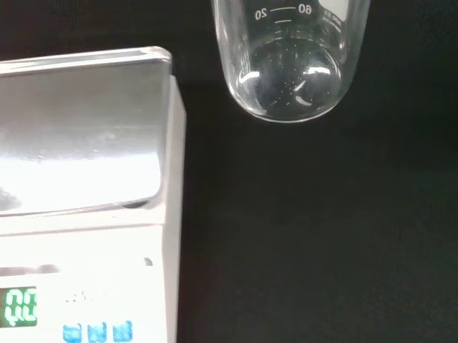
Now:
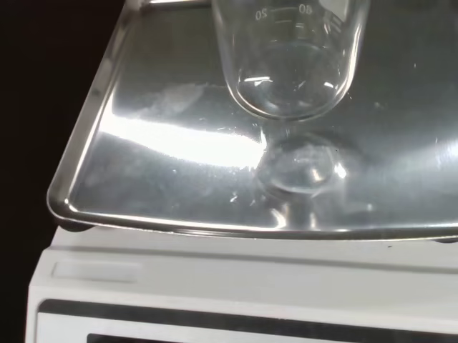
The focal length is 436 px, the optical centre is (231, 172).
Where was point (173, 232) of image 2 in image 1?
out of view
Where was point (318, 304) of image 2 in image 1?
[58, 251]
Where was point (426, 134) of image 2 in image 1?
[133, 150]
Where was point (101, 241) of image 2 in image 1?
out of view
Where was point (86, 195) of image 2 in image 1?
out of view
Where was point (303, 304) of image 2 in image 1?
[50, 253]
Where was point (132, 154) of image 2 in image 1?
out of view
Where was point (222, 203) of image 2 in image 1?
[6, 200]
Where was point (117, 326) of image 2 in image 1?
out of view
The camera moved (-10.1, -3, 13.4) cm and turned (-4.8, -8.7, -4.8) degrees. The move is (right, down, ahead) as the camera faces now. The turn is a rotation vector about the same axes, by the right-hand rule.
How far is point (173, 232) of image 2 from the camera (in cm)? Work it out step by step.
Same point in image 1: out of view, so can't triangulate
Estimated depth ≈ 17.9 cm
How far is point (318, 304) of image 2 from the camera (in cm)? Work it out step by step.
Same point in image 1: (58, 251)
Lens distortion: small
Without the rotation = (58, 251) rotated by (4.8, 8.7, 4.8) degrees = (128, 200)
Disparity in x = 128 - 318 = -190 px
Pixels from centre = 128 - 231 = -103 px
Depth = (focal length · move right - pixels from centre · move ahead) / disparity = (436 · (-10.1) - (-103) · 13.4) / (-190) = (-4403.6 - (-1380.2)) / (-190) = -3023.4 / (-190) = 15.9 cm
